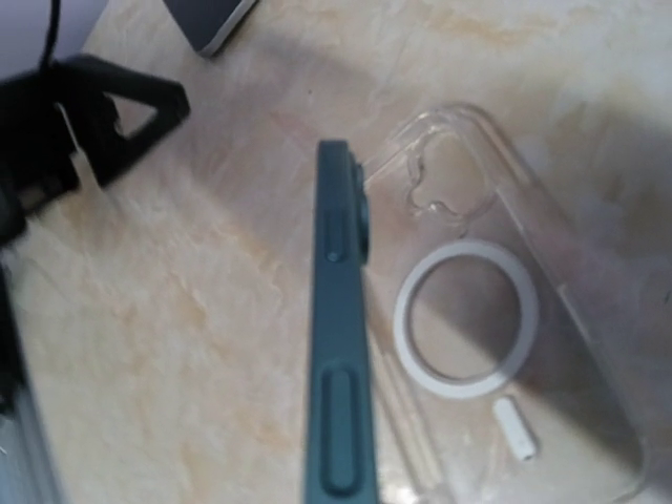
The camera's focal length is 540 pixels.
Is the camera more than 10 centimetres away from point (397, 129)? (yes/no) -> yes
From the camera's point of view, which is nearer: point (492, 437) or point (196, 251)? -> point (492, 437)
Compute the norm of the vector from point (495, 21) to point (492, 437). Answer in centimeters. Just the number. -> 16.3
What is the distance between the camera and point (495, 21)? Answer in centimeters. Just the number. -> 20.7
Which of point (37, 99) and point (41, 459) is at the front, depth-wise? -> point (37, 99)
